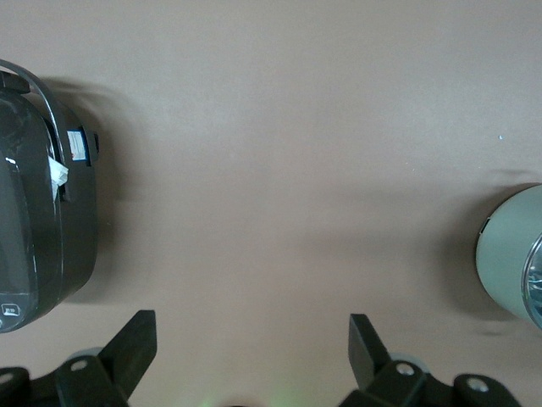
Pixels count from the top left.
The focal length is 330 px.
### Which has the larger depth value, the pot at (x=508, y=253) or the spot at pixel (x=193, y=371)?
The spot at pixel (x=193, y=371)

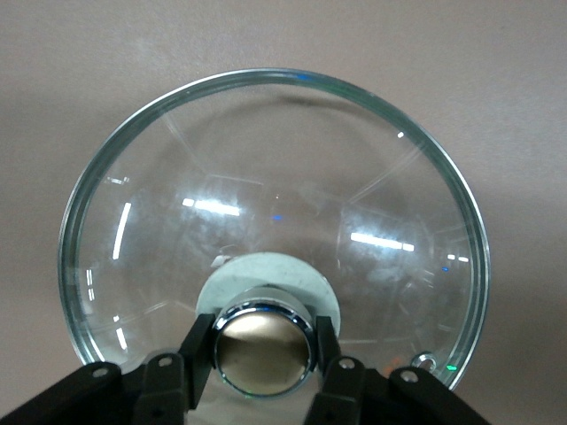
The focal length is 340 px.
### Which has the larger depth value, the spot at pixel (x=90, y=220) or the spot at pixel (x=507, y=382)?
The spot at pixel (x=507, y=382)

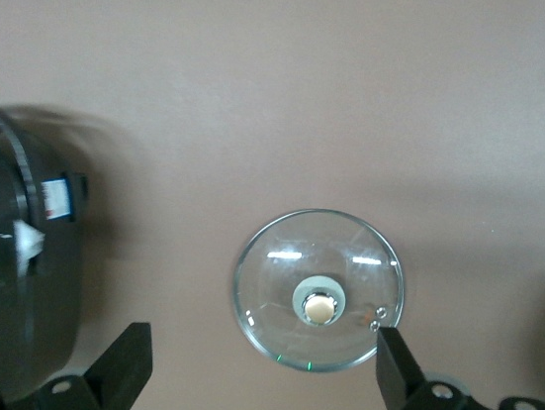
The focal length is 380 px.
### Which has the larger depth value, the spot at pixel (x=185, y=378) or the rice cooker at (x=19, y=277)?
The spot at pixel (x=185, y=378)

